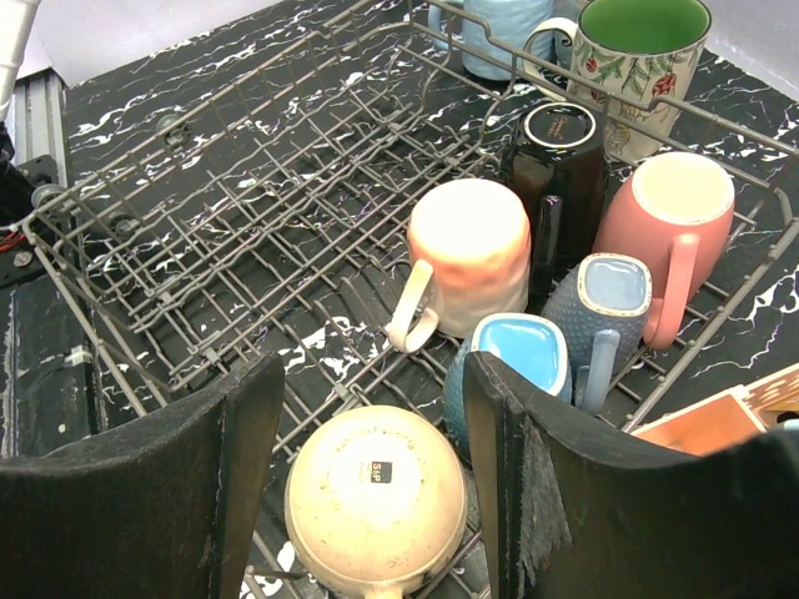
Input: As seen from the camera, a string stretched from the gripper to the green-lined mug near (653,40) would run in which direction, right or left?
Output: right
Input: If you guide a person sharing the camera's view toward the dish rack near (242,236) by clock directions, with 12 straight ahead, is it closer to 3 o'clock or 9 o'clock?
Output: 9 o'clock
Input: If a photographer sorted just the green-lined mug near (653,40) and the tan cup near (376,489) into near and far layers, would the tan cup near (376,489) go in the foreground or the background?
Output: the foreground
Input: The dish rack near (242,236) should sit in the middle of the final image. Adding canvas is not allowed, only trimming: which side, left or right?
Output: right
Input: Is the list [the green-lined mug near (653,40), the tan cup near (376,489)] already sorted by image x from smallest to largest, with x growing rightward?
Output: no
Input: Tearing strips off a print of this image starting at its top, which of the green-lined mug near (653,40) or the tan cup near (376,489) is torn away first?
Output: the green-lined mug
